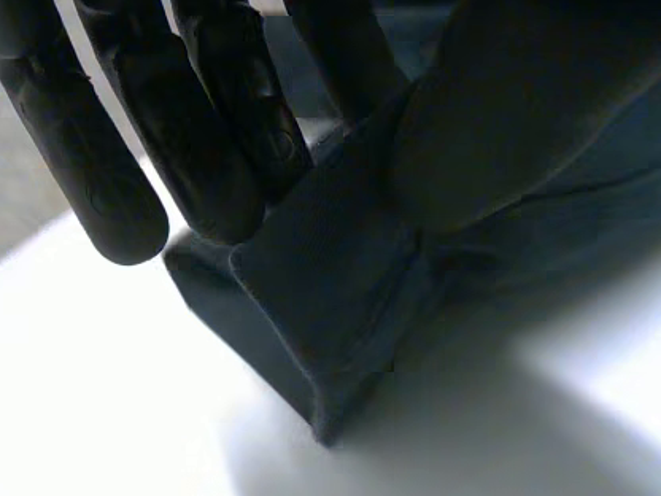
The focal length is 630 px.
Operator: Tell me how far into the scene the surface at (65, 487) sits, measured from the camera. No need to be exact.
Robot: 0.24 m
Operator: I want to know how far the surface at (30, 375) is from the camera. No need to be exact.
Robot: 0.36 m
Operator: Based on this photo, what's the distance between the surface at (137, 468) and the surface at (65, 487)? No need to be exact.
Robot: 0.04 m
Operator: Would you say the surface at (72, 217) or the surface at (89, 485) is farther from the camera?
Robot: The surface at (72, 217)
